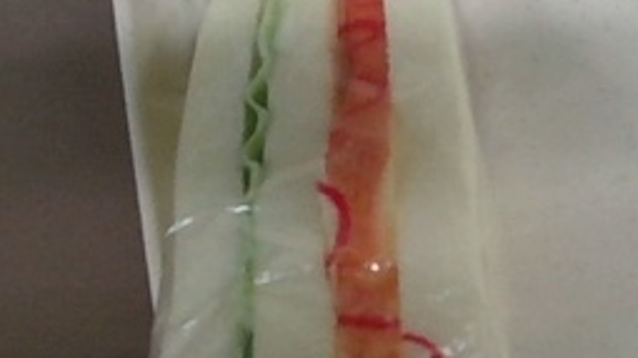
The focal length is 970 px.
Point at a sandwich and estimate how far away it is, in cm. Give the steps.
Location: (329, 356)
Opposite edges: (158, 302), (499, 302)
Apparent span = 499 − 158 = 341 px
Physical span ≈ 5.5 cm
Distance from the camera = focal length × physical span ÷ apparent span = 970 × 5.5 ÷ 341 = 15.6 cm
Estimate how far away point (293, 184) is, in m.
0.17
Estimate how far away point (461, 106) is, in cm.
17.4
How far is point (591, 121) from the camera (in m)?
0.20
